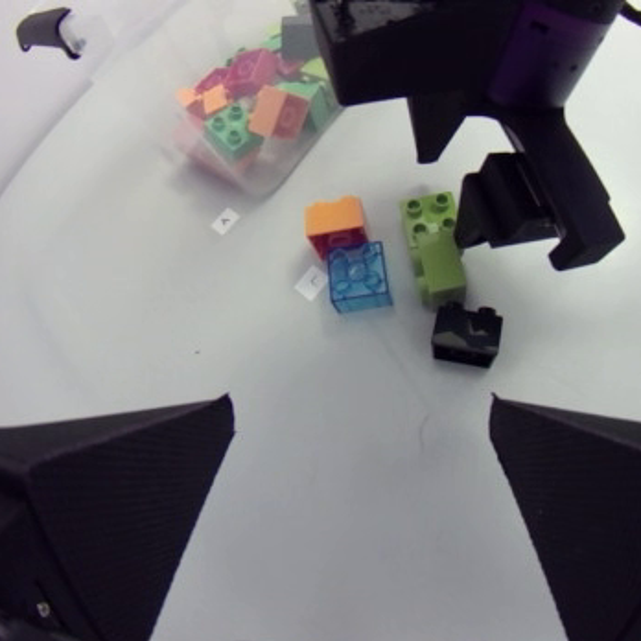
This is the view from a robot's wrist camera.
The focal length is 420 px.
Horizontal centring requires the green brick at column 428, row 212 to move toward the left.
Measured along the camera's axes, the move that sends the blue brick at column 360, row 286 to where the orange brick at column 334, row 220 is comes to 1.4cm to the left, 3.6cm up and 0.2cm forward.
